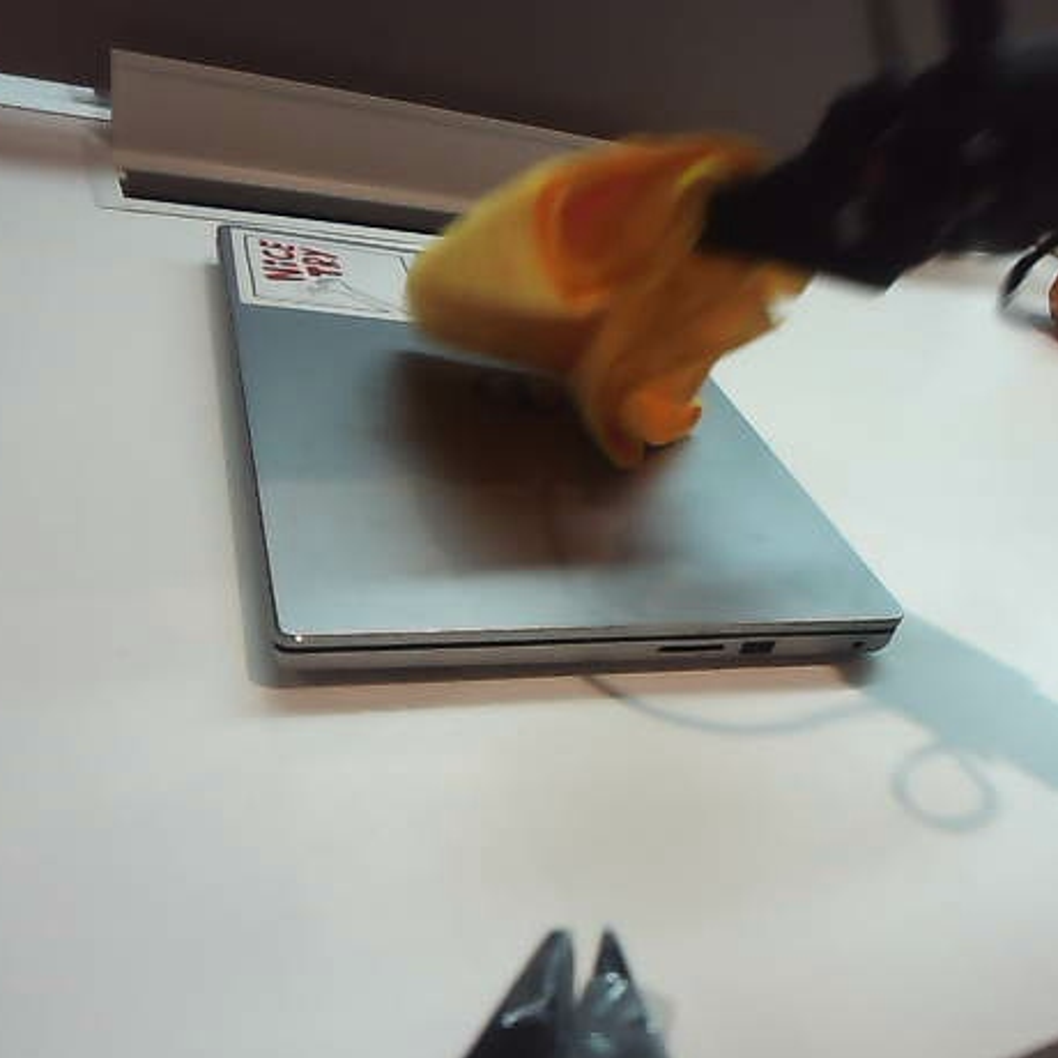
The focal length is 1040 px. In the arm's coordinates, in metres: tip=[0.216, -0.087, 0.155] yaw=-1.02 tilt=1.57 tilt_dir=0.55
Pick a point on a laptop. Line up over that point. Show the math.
Laptop: at (447, 523)
Spot straight below the gripper: below the image
Offset right in the image ≈ -0.052 m
Offset up in the image ≈ 0.259 m
Image right, in the arm's axes = (cos(yaw), sin(yaw)) = (cos(-1.02), sin(-1.02)) = (0.523, -0.852)
Image up, in the arm's axes = (-sin(yaw), cos(yaw)) = (0.852, 0.523)
Move = offset right × image right + offset up × image up = -0.052 × (0.523, -0.852) + 0.259 × (0.852, 0.523) = (0.193, 0.180) m
Goal = tip + move = (0.216, -0.087) + (0.193, 0.180) = (0.409, 0.093) m
Distance to move = √(0.193² + 0.180²) = 0.264 m
Lined up to begin with (within 0.02 m)? 0.264 ≥ 0.02, so no
